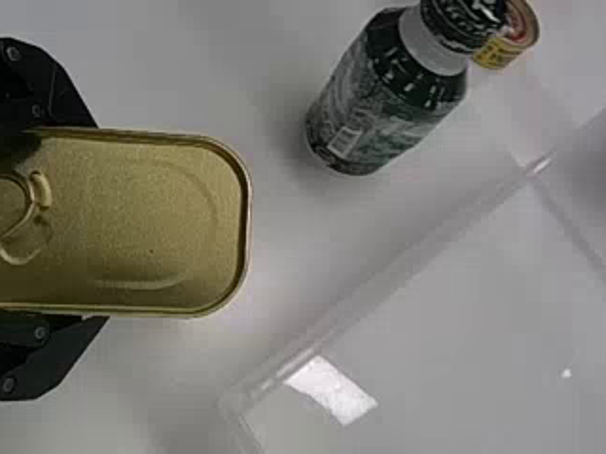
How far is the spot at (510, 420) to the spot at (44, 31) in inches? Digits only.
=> 15.2
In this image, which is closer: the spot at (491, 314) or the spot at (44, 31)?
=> spot at (44, 31)
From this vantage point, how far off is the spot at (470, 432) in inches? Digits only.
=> 10.3
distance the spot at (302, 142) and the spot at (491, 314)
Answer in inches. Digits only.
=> 7.2
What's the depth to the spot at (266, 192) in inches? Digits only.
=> 10.4
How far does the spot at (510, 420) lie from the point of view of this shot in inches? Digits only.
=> 10.8
